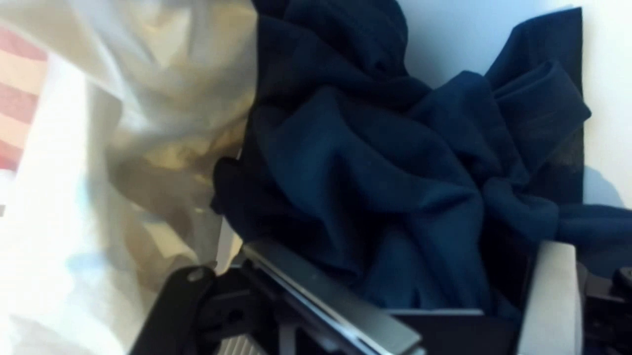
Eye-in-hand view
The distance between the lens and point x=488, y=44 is 183 mm.
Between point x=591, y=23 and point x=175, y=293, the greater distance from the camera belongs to point x=591, y=23.
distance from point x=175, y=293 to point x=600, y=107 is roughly 205 mm
